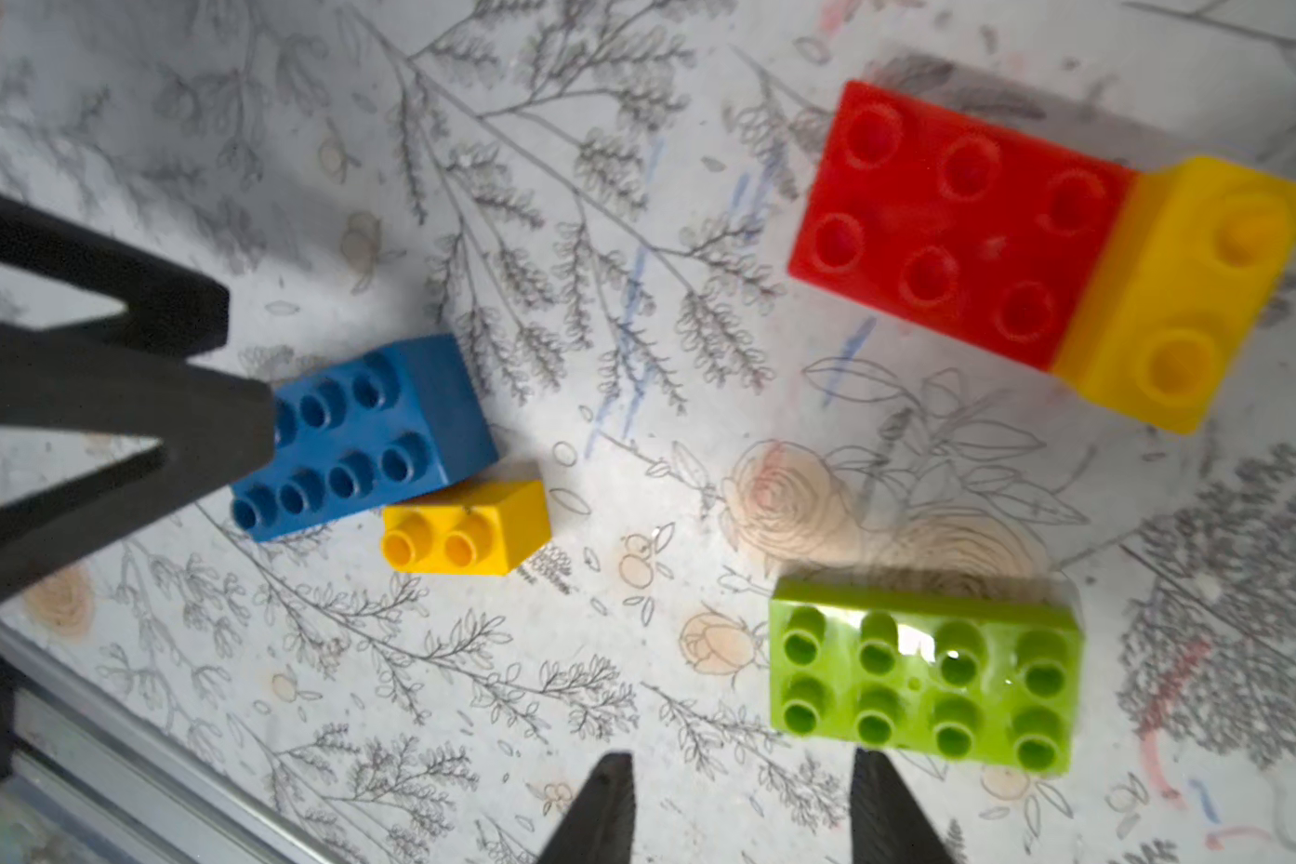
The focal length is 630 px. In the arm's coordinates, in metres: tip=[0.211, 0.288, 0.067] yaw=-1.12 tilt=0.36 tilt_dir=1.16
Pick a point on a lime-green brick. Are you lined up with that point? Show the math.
Lime-green brick: pixel (924, 672)
Going straight down, the gripper lands at: (790, 642)
Error right in the picture ~ 0.028 m
Error up in the picture ~ -0.005 m
Picture right, in the arm's axes = (cos(yaw), sin(yaw)) = (cos(-1.12), sin(-1.12)) = (0.436, -0.900)
Picture up, in the arm's axes = (-sin(yaw), cos(yaw)) = (0.900, 0.436)
Move = error right * picture right + error up * picture up = 0.028 * (0.436, -0.900) + (-0.005) * (0.900, 0.436) = (0.008, -0.027) m
Goal = tip + move = (0.211, 0.288) + (0.008, -0.027) = (0.219, 0.261) m
Length of the move = sqrt(0.008**2 + (-0.027)**2) = 0.028 m
Lined up (within 0.02 m)? 0.028 >= 0.02, so no
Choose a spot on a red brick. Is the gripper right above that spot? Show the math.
Red brick: pixel (947, 229)
Going straight down, the gripper lands at: (790, 642)
Error right in the picture ~ 0.027 m
Error up in the picture ~ 0.078 m
Picture right, in the arm's axes = (cos(yaw), sin(yaw)) = (cos(-1.12), sin(-1.12)) = (0.436, -0.900)
Picture up, in the arm's axes = (-sin(yaw), cos(yaw)) = (0.900, 0.436)
Move = error right * picture right + error up * picture up = 0.027 * (0.436, -0.900) + 0.078 * (0.900, 0.436) = (0.082, 0.010) m
Goal = tip + move = (0.211, 0.288) + (0.082, 0.010) = (0.293, 0.298) m
Length of the move = sqrt(0.082**2 + 0.010**2) = 0.083 m
Lined up (within 0.02 m)? 0.083 >= 0.02, so no
